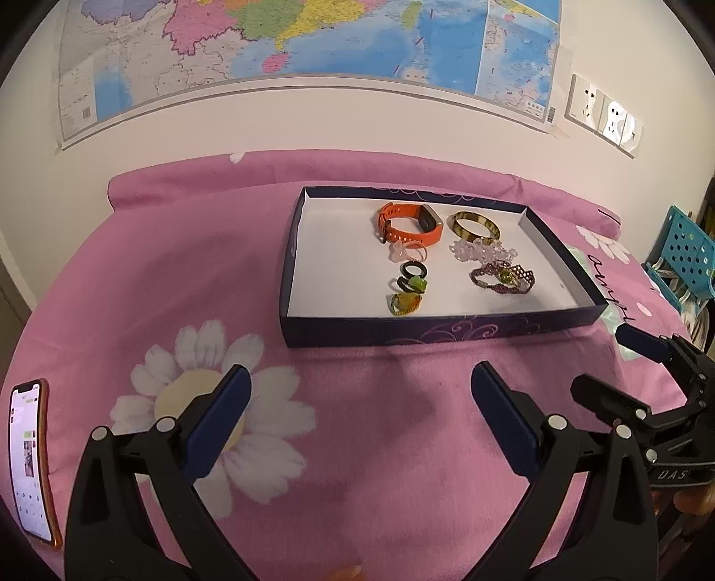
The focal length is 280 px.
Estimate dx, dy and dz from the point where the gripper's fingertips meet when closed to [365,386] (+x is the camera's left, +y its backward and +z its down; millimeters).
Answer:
(-4, -30, 25)

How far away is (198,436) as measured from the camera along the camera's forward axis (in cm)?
6.2

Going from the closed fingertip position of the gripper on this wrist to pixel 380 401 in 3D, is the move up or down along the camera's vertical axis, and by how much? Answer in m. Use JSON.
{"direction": "down", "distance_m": 0.033}

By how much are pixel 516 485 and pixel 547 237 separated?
0.935ft

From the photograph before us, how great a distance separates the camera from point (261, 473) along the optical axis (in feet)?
0.374

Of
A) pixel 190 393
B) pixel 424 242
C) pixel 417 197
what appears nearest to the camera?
pixel 190 393

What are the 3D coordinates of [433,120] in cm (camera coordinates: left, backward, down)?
(-10.3, -32.6, -23.6)

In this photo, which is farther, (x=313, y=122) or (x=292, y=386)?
(x=313, y=122)

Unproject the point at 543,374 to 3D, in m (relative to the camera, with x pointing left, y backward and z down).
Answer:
(-0.141, -0.170, 0.066)

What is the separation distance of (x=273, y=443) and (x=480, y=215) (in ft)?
1.065

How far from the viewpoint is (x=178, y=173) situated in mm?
326

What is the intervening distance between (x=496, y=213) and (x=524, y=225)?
4.8cm

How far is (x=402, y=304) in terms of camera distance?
0.200m

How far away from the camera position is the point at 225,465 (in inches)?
4.43

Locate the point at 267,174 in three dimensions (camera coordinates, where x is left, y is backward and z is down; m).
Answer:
(0.129, -0.346, -0.158)

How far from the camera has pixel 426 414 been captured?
0.149 meters

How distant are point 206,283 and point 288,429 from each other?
141 millimetres

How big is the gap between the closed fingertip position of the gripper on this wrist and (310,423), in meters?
0.051

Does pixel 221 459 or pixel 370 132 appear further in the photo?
pixel 370 132

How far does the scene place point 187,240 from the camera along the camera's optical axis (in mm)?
244

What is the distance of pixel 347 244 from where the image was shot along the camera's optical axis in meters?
0.257

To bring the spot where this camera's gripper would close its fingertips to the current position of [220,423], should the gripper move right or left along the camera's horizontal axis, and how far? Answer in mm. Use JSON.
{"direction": "left", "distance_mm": 48}

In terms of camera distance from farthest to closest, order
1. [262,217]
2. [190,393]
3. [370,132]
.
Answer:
[370,132]
[262,217]
[190,393]

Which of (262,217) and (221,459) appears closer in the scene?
(221,459)

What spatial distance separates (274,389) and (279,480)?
56mm

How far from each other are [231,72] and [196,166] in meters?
0.149

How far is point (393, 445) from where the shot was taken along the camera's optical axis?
0.134 metres
